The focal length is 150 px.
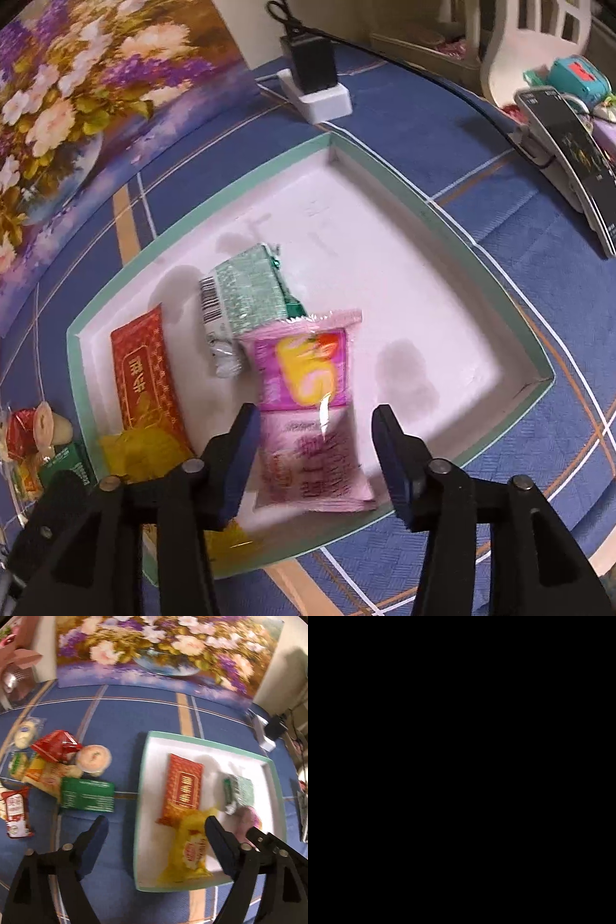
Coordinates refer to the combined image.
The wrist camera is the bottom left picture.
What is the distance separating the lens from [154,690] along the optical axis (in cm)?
34.8

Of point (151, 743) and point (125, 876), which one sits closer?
point (125, 876)

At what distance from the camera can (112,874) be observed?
153 mm

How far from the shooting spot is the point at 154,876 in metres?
0.158

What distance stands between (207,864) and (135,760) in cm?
20.4

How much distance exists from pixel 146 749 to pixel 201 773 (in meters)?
0.101

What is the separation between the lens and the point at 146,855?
0.563 feet

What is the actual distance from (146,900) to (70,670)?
0.533 m

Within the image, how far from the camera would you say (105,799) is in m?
0.180

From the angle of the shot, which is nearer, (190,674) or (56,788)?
(56,788)

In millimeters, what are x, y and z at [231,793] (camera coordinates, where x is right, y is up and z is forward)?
(125, -36, 208)

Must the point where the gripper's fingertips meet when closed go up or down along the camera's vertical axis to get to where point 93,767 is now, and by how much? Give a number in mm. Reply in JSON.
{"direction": "up", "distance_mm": 46}

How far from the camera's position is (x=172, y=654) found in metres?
0.274

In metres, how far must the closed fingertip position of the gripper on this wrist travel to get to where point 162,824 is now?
0.076

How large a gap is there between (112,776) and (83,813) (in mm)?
72

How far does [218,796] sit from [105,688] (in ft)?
1.212

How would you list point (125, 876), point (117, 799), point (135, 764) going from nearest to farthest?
point (125, 876) → point (117, 799) → point (135, 764)

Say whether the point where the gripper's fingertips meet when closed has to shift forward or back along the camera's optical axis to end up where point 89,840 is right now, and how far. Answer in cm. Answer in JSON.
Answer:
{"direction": "back", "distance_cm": 5.5}

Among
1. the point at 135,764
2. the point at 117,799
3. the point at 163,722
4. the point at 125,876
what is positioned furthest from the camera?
the point at 163,722

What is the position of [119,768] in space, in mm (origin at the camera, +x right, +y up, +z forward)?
(-55, 2, 229)

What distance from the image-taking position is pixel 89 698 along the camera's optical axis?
0.999 ft

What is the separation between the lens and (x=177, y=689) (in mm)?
353

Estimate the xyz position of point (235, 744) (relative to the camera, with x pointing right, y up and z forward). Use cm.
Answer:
(19.3, 6.2, 30.1)

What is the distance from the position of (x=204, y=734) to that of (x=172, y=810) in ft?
0.618

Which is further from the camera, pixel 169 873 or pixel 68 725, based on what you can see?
pixel 68 725

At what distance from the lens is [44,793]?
18.8cm

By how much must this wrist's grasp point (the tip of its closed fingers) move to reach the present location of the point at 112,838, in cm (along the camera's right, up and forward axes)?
(-5.8, -5.1, 5.0)
